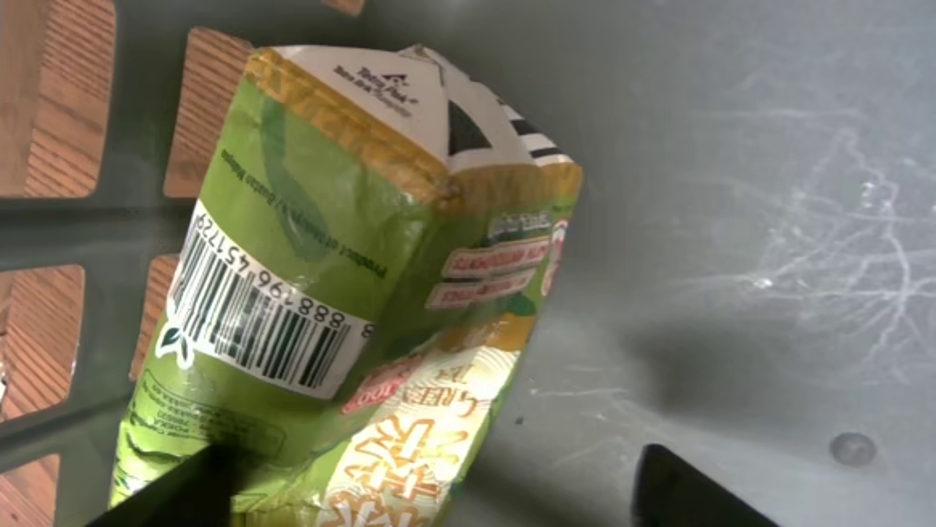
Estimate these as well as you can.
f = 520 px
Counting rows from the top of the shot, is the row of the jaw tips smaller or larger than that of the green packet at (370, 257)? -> larger
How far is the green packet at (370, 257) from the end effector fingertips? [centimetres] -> 4.8 cm
